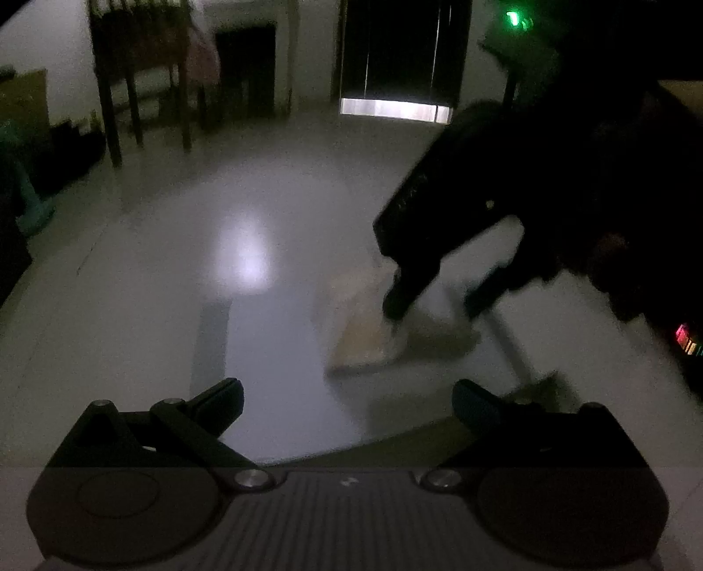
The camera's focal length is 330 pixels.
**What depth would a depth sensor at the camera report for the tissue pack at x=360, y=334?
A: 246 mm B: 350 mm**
B

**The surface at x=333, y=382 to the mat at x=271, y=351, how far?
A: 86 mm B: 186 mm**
A

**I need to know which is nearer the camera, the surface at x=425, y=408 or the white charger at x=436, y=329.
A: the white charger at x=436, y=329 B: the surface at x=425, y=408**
B

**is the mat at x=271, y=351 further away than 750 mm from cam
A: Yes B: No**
B

